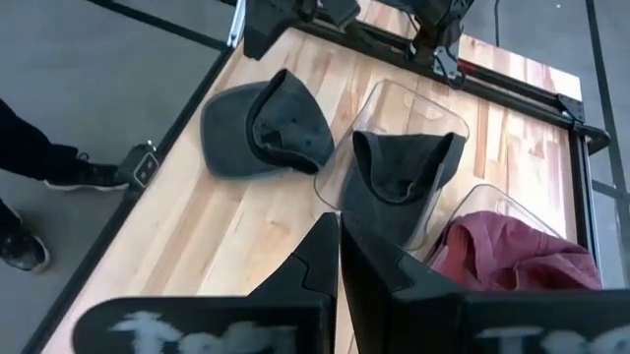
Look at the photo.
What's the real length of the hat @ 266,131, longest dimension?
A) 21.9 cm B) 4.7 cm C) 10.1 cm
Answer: A) 21.9 cm
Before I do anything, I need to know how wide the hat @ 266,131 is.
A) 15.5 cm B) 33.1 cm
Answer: A) 15.5 cm
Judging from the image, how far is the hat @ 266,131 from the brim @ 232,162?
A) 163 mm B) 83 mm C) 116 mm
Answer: B) 83 mm
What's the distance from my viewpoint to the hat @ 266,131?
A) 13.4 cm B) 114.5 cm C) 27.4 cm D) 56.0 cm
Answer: D) 56.0 cm
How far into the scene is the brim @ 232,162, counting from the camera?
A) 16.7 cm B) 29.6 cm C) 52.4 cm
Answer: C) 52.4 cm
